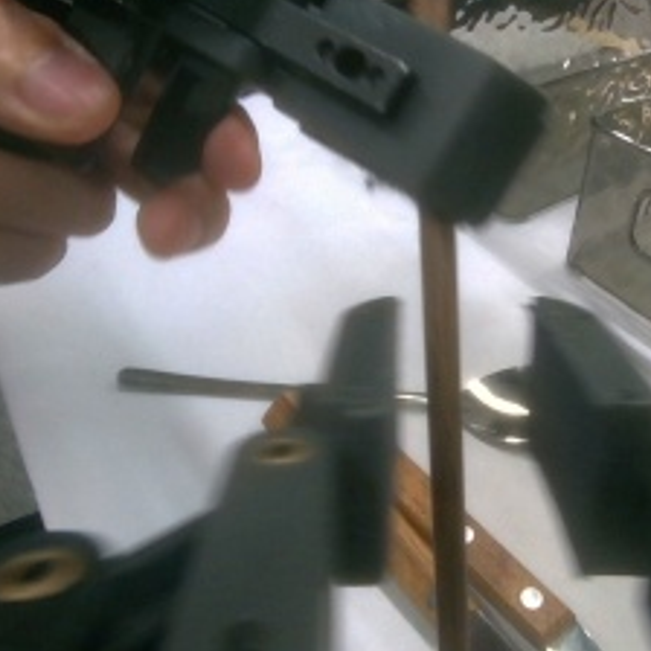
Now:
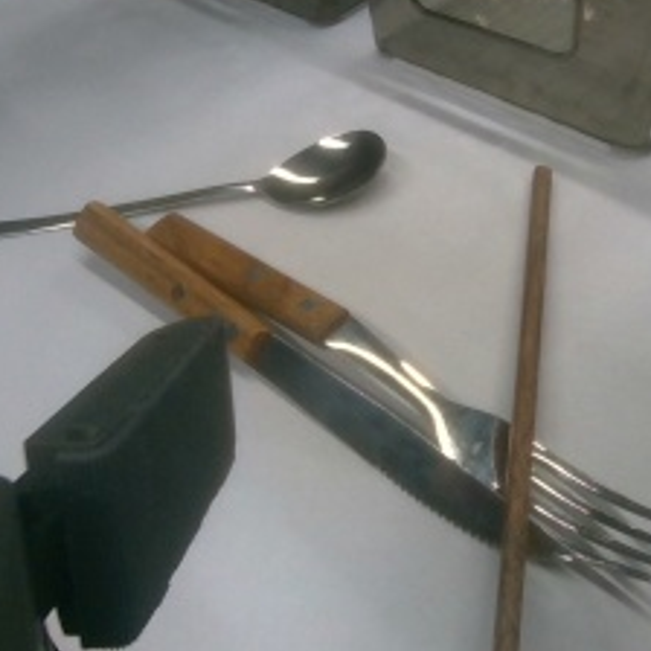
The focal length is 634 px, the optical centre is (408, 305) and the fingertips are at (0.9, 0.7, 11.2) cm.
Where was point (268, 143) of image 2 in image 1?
[464, 350]
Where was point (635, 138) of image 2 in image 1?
out of view
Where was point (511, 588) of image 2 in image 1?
out of view
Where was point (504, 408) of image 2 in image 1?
out of view
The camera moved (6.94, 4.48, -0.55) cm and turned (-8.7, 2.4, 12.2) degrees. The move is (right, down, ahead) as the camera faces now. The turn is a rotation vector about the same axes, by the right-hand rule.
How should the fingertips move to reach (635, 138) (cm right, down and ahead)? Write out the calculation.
Same point in image 1: out of view, so can't triangulate
Depth ≈ 24.0 cm
Right of the camera = (x − centre x) × depth / focal length = (635 − 408) × 24.0 / 634 = 8.6 cm
Down from the camera = (y − centre y) × depth / focal length = (138 − 305) × 24.0 / 634 = -6.3 cm
From the fingertips = (right, down, depth) − fingertips = (8.6, -6.3, 24.0) − (0.9, 0.7, 11.2) = (7.7, -7.0, 12.8) cm
Between the fingers? no
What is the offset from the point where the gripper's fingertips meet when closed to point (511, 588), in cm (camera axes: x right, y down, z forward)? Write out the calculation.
Same point in image 1: out of view, so can't triangulate
Depth ≈ 14.7 cm
Right of the camera = (x − centre x) × depth / focal length = (511 − 408) × 14.7 / 634 = 2.4 cm
Down from the camera = (y − centre y) × depth / focal length = (588 − 305) × 14.7 / 634 = 6.6 cm
From the fingertips = (right, down, depth) − fingertips = (2.4, 6.6, 14.7) − (0.9, 0.7, 11.2) = (1.5, 5.9, 3.5) cm
Between the fingers? no
